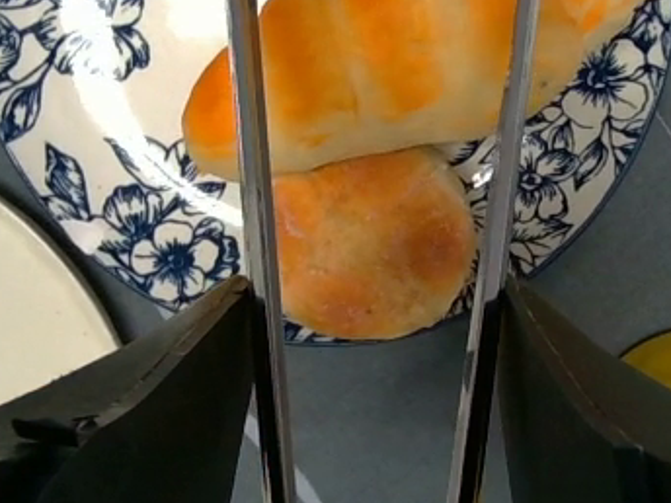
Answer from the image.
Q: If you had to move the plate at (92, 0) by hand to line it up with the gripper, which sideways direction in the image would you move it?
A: right
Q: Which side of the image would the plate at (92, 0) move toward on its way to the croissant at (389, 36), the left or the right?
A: right
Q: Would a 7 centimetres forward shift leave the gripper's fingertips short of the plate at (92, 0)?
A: Yes
